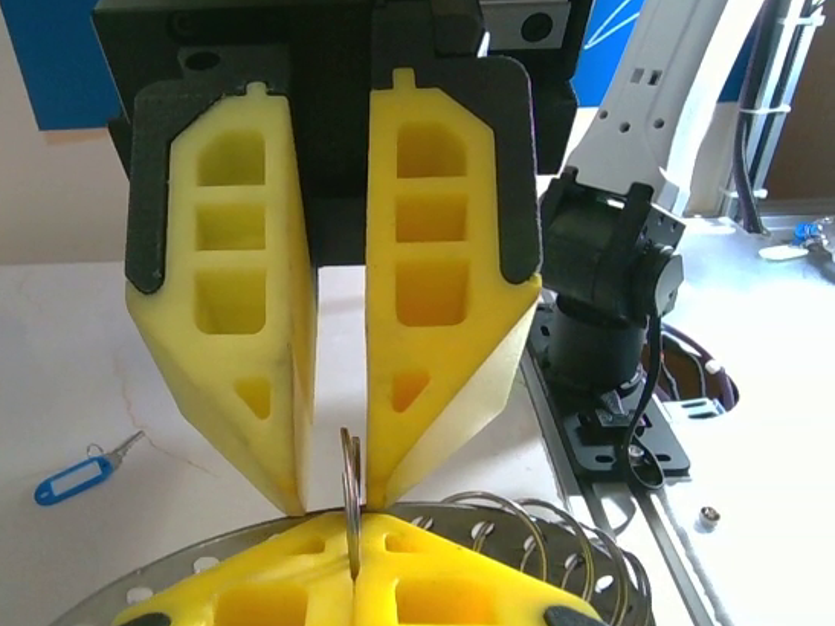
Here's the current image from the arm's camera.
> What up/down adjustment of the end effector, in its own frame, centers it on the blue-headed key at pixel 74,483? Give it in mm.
It's 186 mm down.
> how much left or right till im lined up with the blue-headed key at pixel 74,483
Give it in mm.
I'd say 179 mm left.
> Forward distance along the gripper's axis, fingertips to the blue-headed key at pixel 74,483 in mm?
231 mm forward.
